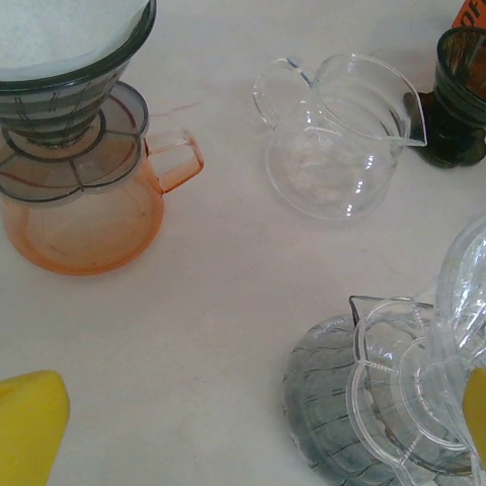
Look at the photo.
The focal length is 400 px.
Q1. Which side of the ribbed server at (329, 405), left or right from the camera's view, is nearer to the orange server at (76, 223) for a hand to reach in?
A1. Left.

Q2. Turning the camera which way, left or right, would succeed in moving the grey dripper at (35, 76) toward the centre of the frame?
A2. Left.

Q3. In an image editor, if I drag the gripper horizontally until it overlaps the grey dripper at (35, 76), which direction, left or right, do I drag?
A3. Left.

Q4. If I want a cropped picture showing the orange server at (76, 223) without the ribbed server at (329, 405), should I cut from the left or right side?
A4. Right.

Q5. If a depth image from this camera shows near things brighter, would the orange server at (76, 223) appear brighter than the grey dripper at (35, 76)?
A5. No.

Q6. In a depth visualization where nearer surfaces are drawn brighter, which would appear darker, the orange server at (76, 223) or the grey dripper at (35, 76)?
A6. The orange server.

